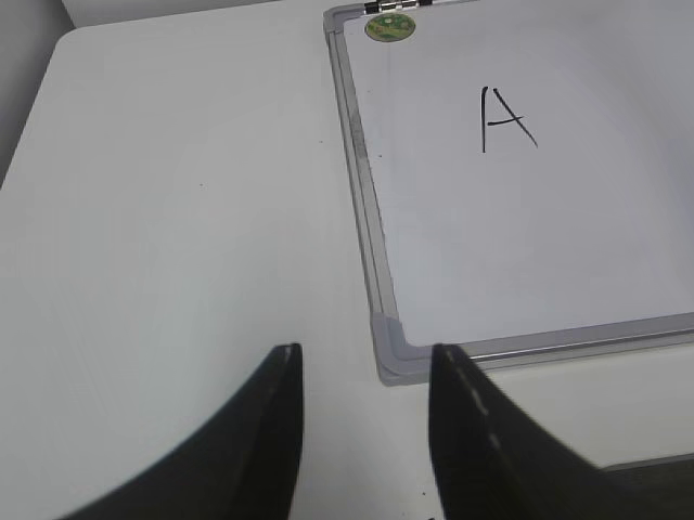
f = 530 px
Depth to the white table @ [163, 216], please.
Options: 17.5 centimetres | 46.2 centimetres | 28.5 centimetres | 75.1 centimetres
46.2 centimetres
From the camera, how far is pixel [660, 197]?
Options: 65.7 centimetres | 42.7 centimetres | 101.0 centimetres
42.7 centimetres
Pixel [75, 185] closer than pixel [551, 388]?
Options: Yes | No
No
